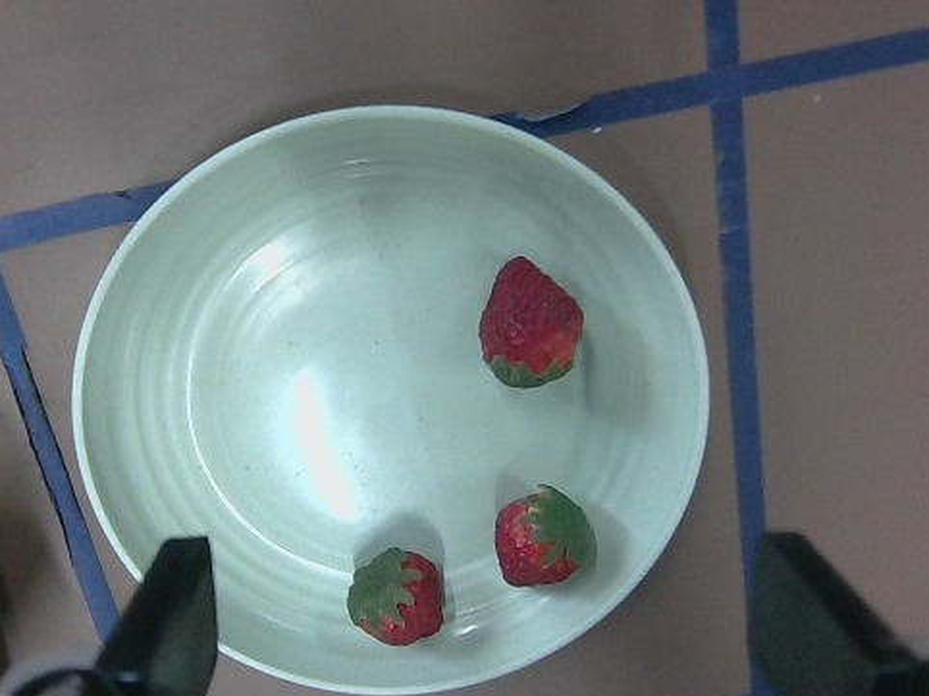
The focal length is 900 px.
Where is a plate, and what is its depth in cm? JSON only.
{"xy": [288, 398], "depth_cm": 29.4}
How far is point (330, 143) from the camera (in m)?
0.256
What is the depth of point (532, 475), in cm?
30.6
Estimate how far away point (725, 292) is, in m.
0.294
